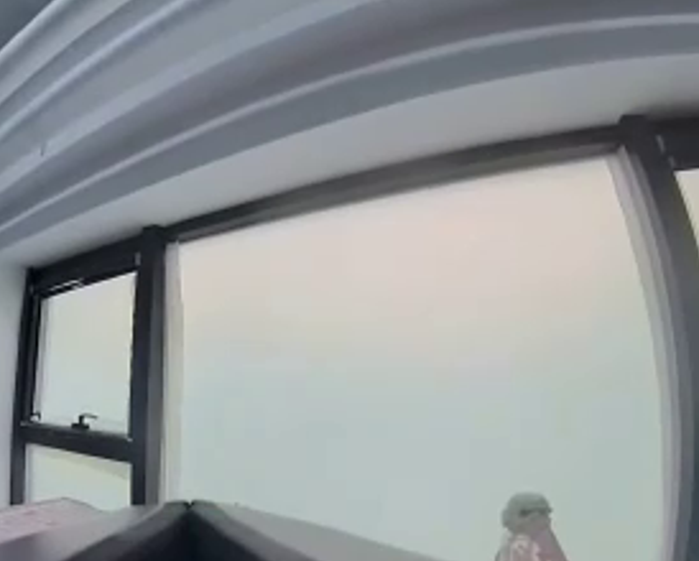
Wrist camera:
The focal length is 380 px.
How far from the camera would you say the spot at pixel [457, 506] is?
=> 101.3 cm
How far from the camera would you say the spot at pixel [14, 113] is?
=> 95.7 cm
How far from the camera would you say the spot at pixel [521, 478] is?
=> 100.3 cm
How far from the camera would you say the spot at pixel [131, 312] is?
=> 140.4 cm
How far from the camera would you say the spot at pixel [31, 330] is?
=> 149.1 cm
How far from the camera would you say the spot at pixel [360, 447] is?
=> 111.0 cm
